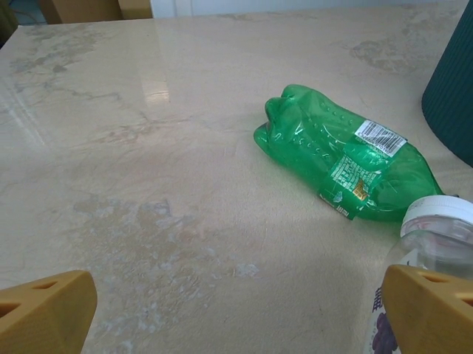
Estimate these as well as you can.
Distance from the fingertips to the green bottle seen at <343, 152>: 14 cm.
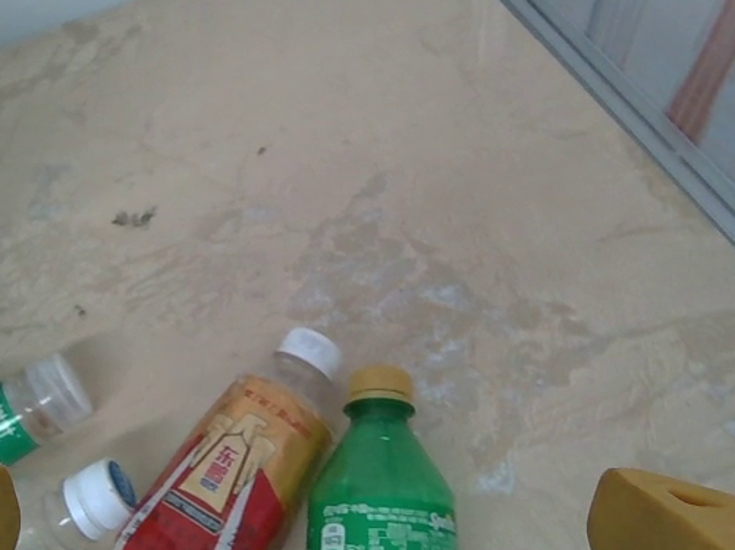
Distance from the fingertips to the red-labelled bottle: 15 cm.
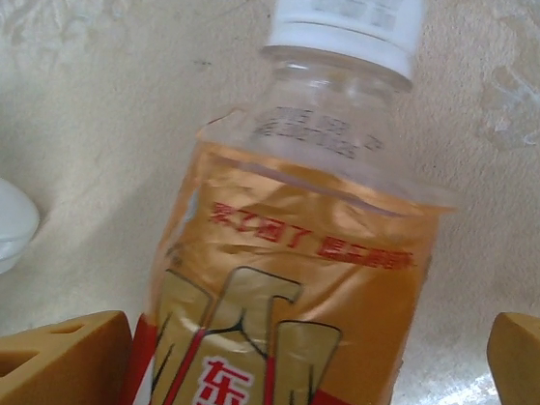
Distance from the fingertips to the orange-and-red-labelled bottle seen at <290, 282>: 4 cm.
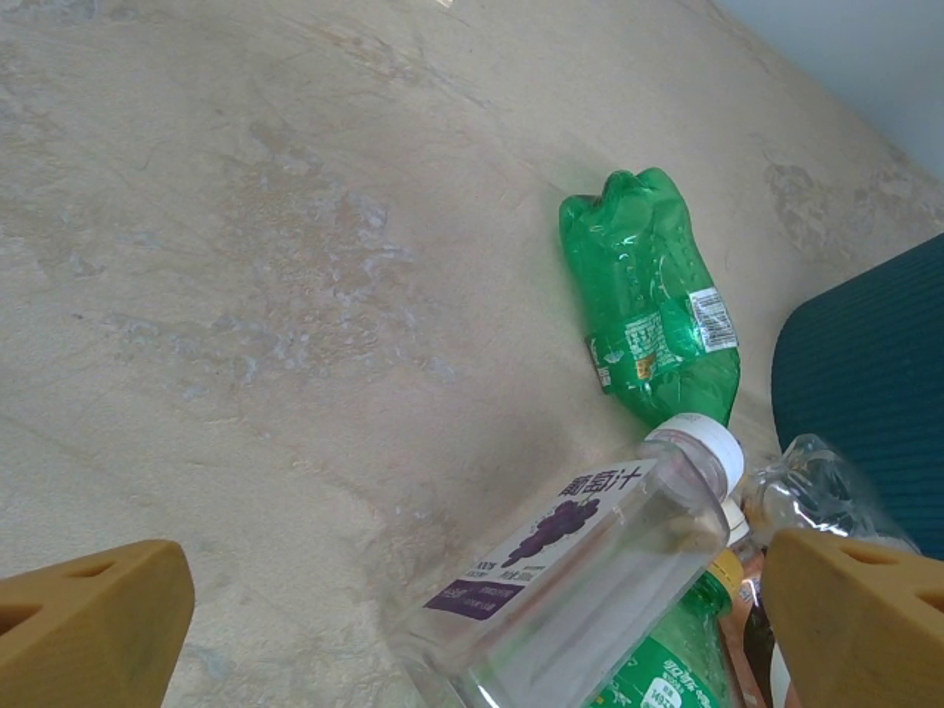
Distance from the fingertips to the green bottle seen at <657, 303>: 21 cm.
